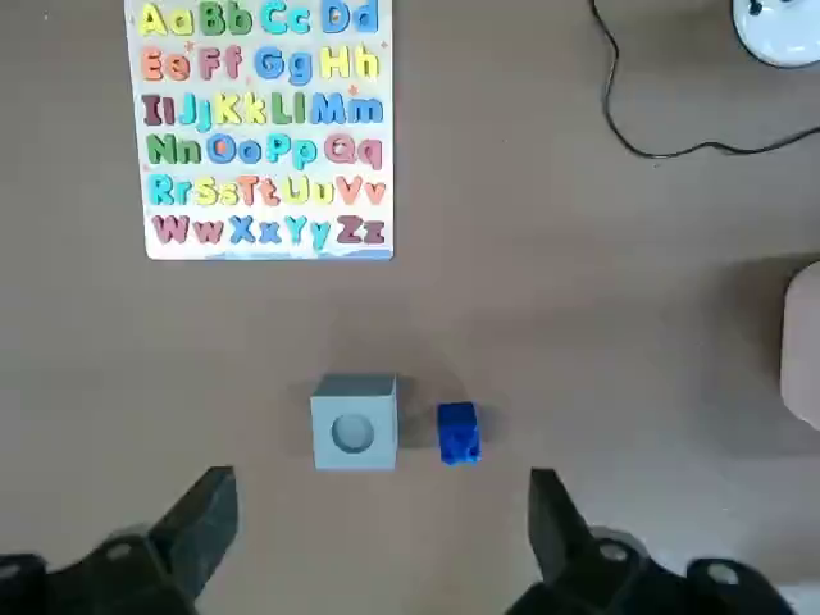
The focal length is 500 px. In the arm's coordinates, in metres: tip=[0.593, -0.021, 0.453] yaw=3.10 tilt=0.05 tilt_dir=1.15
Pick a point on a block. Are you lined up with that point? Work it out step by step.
Block: pixel (354, 410)
Going straight down, the gripper lands at: (418, 292)
Error right in the picture ~ -0.071 m
Error up in the picture ~ -0.124 m
Picture right, in the arm's axes = (cos(yaw), sin(yaw)) = (cos(3.10), sin(3.10)) = (-0.999, 0.042)
Picture up, in the arm's axes = (-sin(yaw), cos(yaw)) = (-0.042, -0.999)
Move = error right * picture right + error up * picture up = -0.071 * (-0.999, 0.042) + (-0.124) * (-0.042, -0.999) = (0.076, 0.121) m
Goal = tip + move = (0.593, -0.021) + (0.076, 0.121) = (0.669, 0.100) m
Length of the move = sqrt(0.076**2 + 0.121**2) = 0.143 m
Lined up (within 0.02 m)? 0.143 >= 0.02, so no
